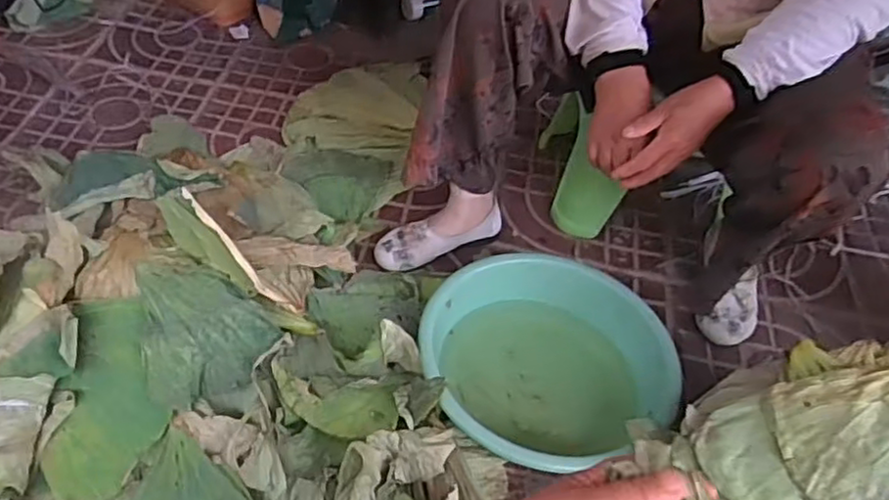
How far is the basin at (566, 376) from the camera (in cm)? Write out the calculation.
Opposite edges: (420, 363), (680, 363)
Physical size: about 36.6 cm
Size in the image = 680 - 420 = 260 px
Focal length: about 680 px
Depth = focal length * physical size / size in the image = 680 * 36.6 / 260 = 95.7 cm
